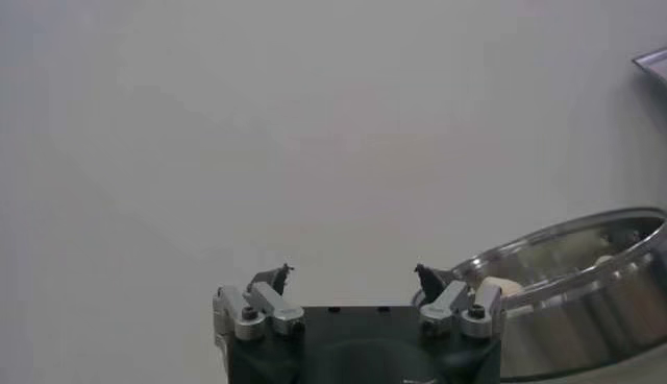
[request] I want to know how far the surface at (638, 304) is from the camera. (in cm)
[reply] 26.3 centimeters
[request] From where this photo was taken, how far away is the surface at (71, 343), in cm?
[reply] 64.9 centimeters
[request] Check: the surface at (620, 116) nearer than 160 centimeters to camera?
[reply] yes
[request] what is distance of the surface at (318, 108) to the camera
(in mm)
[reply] 790 millimeters
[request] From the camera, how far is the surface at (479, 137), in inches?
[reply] 33.0 inches
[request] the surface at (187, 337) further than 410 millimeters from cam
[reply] yes
